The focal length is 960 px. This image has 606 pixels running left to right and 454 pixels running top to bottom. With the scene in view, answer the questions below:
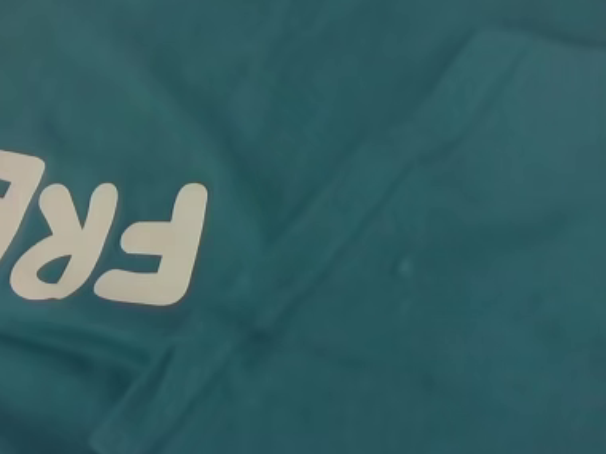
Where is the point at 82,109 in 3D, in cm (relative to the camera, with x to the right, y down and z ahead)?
(-8.6, -4.6, 37.5)

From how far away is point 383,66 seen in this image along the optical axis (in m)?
0.34

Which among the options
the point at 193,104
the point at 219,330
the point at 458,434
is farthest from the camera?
the point at 193,104

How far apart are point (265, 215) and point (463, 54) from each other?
0.09 meters

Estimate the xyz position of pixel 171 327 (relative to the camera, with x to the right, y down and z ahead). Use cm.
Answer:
(-4.3, 3.3, 31.3)

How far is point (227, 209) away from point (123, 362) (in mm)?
63

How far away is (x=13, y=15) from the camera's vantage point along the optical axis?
16.31 inches

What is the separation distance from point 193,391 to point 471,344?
0.09 metres

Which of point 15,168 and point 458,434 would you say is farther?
point 15,168

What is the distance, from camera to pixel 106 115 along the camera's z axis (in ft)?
1.21

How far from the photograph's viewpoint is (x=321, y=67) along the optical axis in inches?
13.64

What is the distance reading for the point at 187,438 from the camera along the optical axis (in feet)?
0.96

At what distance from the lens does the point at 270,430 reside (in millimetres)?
285

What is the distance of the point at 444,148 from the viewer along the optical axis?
0.31 m

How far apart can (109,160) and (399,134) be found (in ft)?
0.36

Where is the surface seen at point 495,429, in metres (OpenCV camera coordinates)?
(0.052, 0.055, 0.265)

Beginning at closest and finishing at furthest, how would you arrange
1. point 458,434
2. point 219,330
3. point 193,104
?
point 458,434 < point 219,330 < point 193,104

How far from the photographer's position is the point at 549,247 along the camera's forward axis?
285 millimetres

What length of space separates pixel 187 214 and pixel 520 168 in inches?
4.42

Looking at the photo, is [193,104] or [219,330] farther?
[193,104]

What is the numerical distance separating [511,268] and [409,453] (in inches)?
2.42

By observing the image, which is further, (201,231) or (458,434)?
(201,231)

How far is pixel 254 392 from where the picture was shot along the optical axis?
29.2 cm
